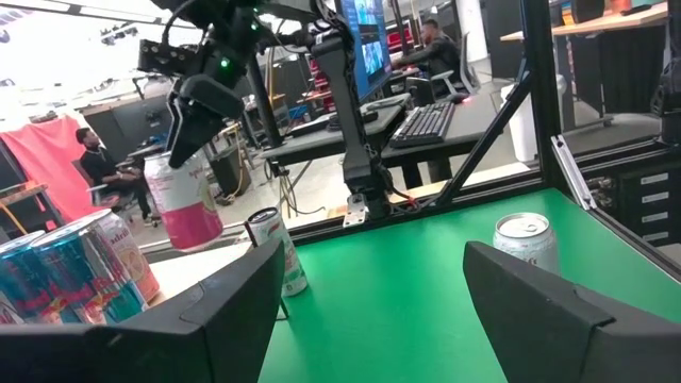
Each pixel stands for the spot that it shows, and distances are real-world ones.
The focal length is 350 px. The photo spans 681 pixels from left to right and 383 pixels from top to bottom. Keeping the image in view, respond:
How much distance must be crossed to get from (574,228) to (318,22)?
56.4 cm

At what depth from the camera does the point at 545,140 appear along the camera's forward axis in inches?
25.81

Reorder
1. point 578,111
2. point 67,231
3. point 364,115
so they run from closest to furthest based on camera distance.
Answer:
point 67,231, point 364,115, point 578,111

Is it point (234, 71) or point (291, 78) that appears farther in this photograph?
point (291, 78)

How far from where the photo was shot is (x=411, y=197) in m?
0.771

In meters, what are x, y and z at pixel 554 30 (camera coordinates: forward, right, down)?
(2.327, 1.441, -1.121)

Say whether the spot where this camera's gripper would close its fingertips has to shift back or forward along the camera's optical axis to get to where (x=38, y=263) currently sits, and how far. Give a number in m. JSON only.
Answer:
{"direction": "forward", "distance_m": 0.205}

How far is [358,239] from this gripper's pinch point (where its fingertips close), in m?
0.629

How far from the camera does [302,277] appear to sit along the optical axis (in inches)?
24.34

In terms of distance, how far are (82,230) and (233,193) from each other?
4.289 m

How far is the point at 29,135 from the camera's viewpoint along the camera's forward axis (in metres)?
4.108

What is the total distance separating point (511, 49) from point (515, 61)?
147mm

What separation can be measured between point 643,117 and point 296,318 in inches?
139.17

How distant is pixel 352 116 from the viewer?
696mm

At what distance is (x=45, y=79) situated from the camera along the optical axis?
436.4 cm

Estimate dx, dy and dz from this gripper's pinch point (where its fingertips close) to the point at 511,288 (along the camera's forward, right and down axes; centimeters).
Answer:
(-2.9, 2.9, 0.3)

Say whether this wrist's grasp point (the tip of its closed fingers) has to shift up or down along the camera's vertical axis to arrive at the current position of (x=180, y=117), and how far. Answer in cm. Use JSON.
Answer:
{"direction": "up", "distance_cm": 10.5}

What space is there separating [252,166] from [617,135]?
4.259 metres

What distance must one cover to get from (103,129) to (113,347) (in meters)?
4.844

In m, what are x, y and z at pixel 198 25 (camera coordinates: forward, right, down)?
(0.386, -0.164, -0.192)

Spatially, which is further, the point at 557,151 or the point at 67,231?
the point at 557,151

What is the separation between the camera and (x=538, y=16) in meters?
0.576

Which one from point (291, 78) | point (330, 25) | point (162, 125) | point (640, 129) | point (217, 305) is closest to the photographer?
point (217, 305)

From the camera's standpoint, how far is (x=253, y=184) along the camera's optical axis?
4736 mm

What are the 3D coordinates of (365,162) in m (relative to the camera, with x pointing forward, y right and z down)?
(0.708, 0.045, -0.066)

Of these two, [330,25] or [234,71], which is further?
[330,25]

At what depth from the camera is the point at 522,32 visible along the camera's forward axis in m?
0.600
